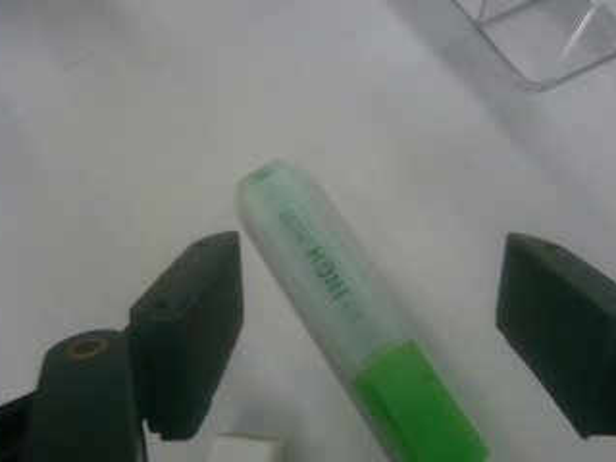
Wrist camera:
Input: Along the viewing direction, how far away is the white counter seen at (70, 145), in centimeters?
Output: 18.5 cm
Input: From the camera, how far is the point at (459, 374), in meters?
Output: 0.137 m
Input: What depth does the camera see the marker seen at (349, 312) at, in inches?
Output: 5.2 in
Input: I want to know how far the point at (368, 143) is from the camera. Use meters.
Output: 0.171 m
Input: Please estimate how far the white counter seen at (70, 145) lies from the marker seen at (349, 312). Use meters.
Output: 0.142 m
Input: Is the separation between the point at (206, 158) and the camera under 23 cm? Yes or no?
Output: yes
